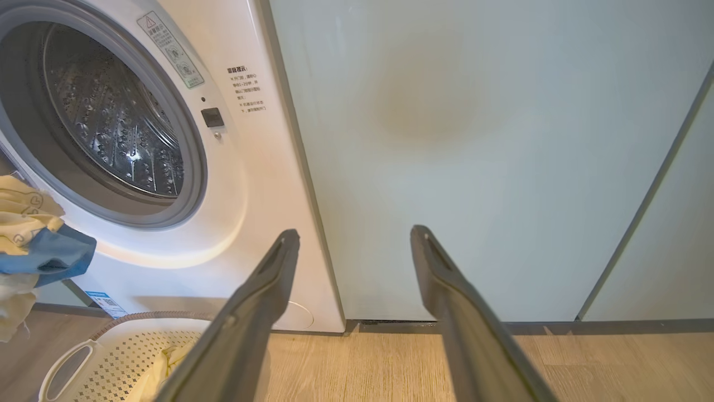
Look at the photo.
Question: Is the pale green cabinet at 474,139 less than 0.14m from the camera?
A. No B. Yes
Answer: A.

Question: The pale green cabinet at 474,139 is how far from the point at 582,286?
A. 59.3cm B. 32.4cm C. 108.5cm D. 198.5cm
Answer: B.

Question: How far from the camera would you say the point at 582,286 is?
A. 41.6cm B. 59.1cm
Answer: A.

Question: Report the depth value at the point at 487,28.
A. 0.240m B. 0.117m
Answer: A.

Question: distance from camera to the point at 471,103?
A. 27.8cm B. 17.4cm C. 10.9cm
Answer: A.

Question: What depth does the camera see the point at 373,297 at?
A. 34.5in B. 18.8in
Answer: B.

